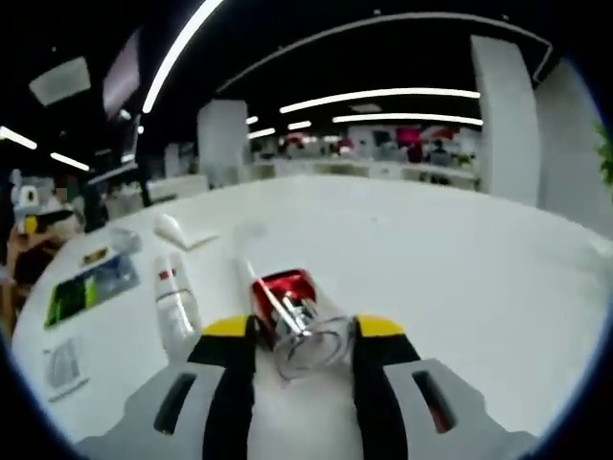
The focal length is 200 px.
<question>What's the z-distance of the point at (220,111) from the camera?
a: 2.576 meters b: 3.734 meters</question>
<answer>b: 3.734 meters</answer>
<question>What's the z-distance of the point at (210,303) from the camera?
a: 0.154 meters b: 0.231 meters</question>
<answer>a: 0.154 meters</answer>
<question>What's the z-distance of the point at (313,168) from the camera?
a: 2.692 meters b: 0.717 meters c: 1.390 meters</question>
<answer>a: 2.692 meters</answer>
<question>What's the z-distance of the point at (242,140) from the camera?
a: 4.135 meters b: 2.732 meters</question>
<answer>a: 4.135 meters</answer>
